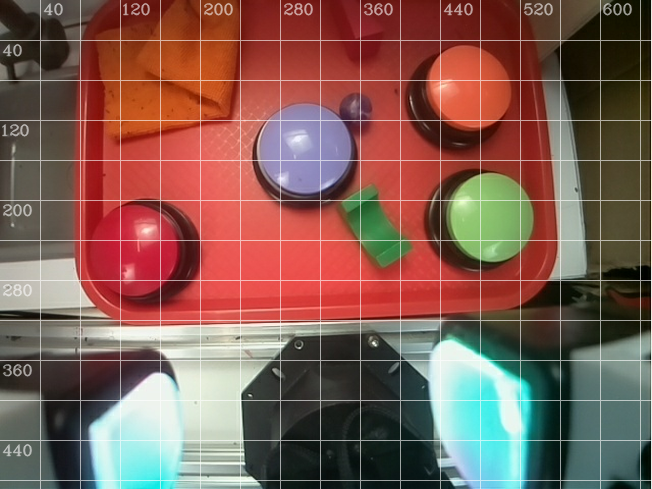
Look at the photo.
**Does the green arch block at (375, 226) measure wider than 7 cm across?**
No.

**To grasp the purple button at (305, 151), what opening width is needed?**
Approx. 7.8 cm.

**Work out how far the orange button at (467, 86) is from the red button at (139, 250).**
Approx. 28.7 cm.

